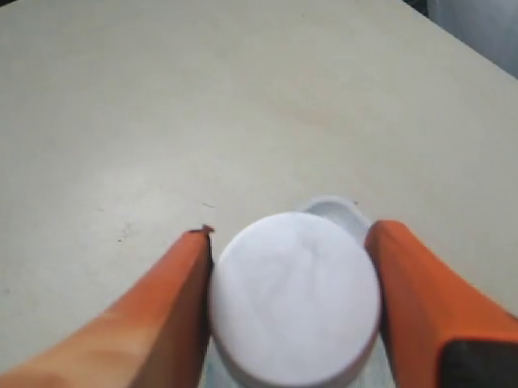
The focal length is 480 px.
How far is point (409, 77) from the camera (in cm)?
52.6
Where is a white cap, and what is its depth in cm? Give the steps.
Pixel: (295, 305)
Opposite edges: (210, 300), (380, 300)
Size in the image = 380 - 210 = 170 px
True size ≈ 3.3 cm
Depth = focal length · true size / size in the image = 480 · 3.3 / 170 = 9.3 cm
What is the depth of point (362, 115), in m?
0.497
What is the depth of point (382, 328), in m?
0.113
